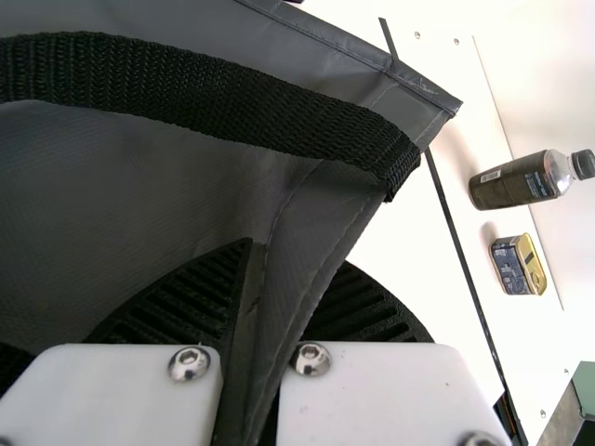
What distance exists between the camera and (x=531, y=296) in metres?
0.644

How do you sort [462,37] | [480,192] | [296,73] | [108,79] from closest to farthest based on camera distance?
1. [108,79]
2. [296,73]
3. [480,192]
4. [462,37]

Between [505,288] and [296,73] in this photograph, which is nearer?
[296,73]

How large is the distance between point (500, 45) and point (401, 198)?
18.23 inches

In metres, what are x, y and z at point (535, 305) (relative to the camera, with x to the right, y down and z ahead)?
(0.427, 0.158, 0.646)

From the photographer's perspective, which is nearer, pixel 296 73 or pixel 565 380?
pixel 296 73

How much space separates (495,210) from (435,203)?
183 mm

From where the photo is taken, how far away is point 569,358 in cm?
68.7

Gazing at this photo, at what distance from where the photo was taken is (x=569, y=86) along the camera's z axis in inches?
25.04

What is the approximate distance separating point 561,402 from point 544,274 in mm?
243

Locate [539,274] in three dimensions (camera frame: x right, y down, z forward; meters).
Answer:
(0.391, 0.093, 0.579)

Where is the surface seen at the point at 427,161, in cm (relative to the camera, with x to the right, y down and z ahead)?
(19.3, -8.3, 53.8)

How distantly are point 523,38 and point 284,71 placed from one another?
25.97 inches

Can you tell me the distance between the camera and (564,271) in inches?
27.68

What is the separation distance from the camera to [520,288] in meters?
0.572

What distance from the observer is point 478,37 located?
28.67 inches

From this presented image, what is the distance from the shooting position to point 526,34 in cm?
66.9

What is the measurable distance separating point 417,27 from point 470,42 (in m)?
0.185

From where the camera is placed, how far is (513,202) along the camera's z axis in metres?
0.544

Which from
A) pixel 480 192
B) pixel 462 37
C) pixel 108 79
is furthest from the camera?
pixel 462 37

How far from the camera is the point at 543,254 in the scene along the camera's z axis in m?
0.717

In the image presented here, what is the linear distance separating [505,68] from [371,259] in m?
0.549

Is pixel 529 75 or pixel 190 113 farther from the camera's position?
pixel 529 75
